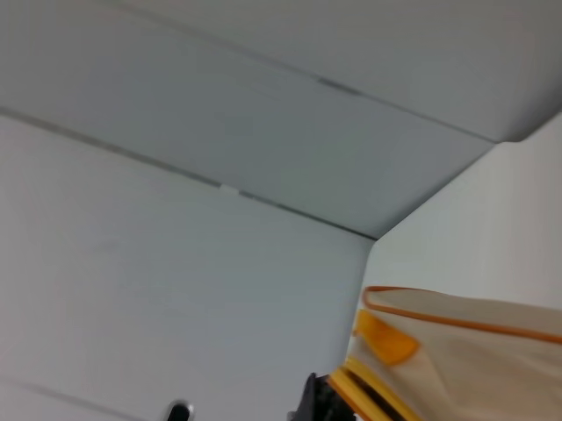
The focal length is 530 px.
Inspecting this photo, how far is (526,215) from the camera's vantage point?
0.490m

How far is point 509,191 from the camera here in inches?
21.06

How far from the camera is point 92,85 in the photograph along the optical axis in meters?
0.737

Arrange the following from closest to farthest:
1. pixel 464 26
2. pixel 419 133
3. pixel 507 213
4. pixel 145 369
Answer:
1. pixel 464 26
2. pixel 507 213
3. pixel 419 133
4. pixel 145 369

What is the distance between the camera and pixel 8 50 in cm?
71.0

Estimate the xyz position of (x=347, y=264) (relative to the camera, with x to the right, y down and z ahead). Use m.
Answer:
(0.107, 0.094, 0.944)

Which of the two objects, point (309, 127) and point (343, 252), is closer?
point (309, 127)

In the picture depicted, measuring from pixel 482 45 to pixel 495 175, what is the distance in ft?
0.518

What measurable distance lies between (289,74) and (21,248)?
0.527 metres

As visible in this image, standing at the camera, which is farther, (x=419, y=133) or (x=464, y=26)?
(x=419, y=133)

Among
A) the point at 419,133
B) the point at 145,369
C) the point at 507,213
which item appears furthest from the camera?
the point at 145,369

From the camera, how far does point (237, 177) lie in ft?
2.910

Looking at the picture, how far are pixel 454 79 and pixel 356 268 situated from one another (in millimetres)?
480

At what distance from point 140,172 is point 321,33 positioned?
50.2cm

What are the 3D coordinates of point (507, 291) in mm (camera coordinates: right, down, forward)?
(196, 71, 475)

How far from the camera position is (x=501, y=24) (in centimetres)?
45.1

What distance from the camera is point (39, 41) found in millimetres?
671

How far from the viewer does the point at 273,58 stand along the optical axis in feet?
1.876

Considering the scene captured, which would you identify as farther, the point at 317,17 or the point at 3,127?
the point at 3,127

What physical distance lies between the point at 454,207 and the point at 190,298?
0.443 metres

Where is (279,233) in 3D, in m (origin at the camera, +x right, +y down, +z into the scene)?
(-0.013, 0.039, 0.936)

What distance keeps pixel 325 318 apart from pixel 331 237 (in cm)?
14.7

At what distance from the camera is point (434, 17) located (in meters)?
0.464
